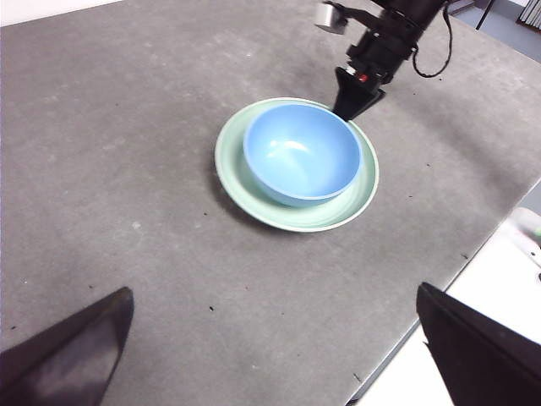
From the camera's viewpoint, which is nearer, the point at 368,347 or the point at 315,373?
the point at 315,373

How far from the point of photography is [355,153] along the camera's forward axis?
1.634 feet

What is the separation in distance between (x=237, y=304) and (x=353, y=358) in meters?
0.128

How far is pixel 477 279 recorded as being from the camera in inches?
18.53

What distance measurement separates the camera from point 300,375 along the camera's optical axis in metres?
0.367

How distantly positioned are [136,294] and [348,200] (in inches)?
10.77

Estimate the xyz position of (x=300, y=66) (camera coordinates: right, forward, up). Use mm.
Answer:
(44, 711, 253)

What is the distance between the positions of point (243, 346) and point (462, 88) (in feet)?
2.116

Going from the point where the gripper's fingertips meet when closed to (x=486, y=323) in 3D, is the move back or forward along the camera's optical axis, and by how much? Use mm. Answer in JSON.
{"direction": "back", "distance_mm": 30}

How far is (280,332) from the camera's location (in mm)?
390

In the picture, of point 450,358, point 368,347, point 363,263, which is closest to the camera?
point 450,358

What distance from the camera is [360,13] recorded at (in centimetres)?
49.3

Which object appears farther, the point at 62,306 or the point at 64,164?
the point at 64,164

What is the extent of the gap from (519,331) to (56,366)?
487 millimetres

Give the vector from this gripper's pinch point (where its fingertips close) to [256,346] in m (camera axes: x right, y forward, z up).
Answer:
(-0.021, 0.255, -0.111)

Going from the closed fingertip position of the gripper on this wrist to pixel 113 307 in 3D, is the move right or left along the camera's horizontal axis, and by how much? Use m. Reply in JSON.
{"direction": "left", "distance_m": 0.047}

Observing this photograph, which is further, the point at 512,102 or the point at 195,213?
the point at 512,102

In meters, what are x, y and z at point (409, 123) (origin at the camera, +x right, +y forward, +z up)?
(0.223, 0.647, 0.134)

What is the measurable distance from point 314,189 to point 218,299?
7.53 inches

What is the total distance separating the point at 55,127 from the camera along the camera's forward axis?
0.523 metres

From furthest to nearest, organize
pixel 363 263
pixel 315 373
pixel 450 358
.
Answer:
pixel 363 263, pixel 315 373, pixel 450 358

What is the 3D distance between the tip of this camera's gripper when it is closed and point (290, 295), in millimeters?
303

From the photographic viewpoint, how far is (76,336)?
0.092 m

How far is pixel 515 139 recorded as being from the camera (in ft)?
2.176

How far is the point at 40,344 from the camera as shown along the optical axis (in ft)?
0.284

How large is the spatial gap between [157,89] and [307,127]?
0.256 metres

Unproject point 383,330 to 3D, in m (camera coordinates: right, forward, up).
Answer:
(0.113, 0.409, -0.135)
